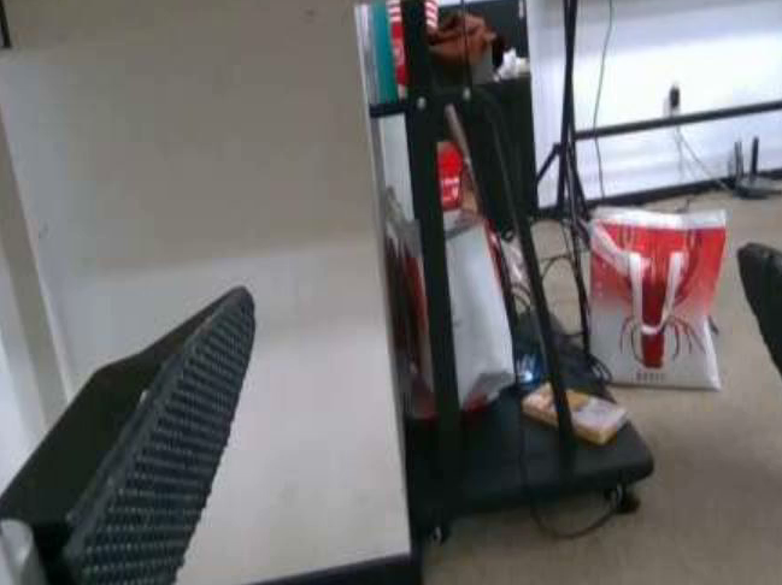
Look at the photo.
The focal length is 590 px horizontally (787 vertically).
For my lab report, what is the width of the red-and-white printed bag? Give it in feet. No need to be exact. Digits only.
1
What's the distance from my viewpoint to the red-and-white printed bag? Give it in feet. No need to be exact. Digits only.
4
